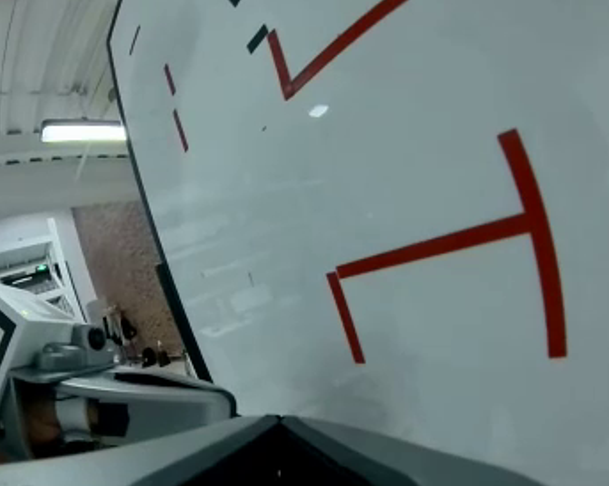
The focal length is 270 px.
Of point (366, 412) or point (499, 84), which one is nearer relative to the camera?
point (499, 84)

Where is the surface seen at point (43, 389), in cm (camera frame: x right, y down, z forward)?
(-14.9, 7.9, 9.7)

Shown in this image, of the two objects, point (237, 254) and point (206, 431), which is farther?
point (237, 254)

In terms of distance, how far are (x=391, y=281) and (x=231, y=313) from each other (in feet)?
0.754

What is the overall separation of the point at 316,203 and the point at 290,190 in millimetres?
29

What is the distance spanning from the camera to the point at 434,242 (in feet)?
0.504

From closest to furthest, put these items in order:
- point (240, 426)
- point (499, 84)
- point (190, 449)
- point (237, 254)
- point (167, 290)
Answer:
point (190, 449) < point (240, 426) < point (499, 84) < point (237, 254) < point (167, 290)

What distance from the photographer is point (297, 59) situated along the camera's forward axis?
188 mm

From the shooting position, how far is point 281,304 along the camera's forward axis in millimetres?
259

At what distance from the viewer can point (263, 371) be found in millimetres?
311

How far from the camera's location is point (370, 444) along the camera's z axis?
0.071 metres

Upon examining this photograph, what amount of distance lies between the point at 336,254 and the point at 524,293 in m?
0.126

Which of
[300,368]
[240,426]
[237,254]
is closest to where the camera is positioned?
[240,426]

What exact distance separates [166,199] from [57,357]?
322 millimetres

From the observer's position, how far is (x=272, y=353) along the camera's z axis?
289 mm

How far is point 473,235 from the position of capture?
138 millimetres

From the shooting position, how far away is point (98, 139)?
1684 mm

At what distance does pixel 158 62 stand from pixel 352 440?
1.573 ft

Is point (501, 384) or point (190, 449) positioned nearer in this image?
point (190, 449)

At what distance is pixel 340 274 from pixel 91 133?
2.254m

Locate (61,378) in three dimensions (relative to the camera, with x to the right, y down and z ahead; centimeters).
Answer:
(-14.0, 7.4, 10.5)

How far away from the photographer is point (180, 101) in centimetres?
30.9

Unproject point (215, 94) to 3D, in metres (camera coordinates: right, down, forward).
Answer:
(-0.090, -0.159, 0.260)
